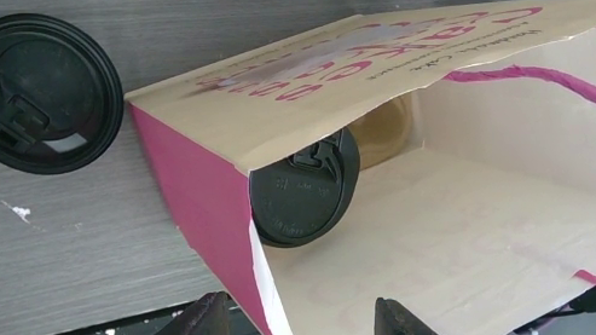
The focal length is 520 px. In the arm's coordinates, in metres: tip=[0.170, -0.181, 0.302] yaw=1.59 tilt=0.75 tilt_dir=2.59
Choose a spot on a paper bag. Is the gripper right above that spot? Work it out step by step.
Paper bag: at (516, 231)
Spot straight below the gripper: (134, 180)
Offset right in the image ~ 0.184 m
Offset up in the image ~ -0.016 m
Image right, in the arm's axes = (cos(yaw), sin(yaw)) = (cos(1.59), sin(1.59)) = (-0.019, 1.000)
Image up, in the arm's axes = (-sin(yaw), cos(yaw)) = (-1.000, -0.019)
Move = offset right * image right + offset up * image up = 0.184 * (-0.019, 1.000) + (-0.016) * (-1.000, -0.019) = (0.013, 0.184) m
Goal = tip + move = (0.170, -0.181) + (0.013, 0.184) = (0.183, 0.003) m
Length of the move = sqrt(0.013**2 + 0.184**2) = 0.184 m
Lined up (within 0.02 m)? 0.184 >= 0.02, so no
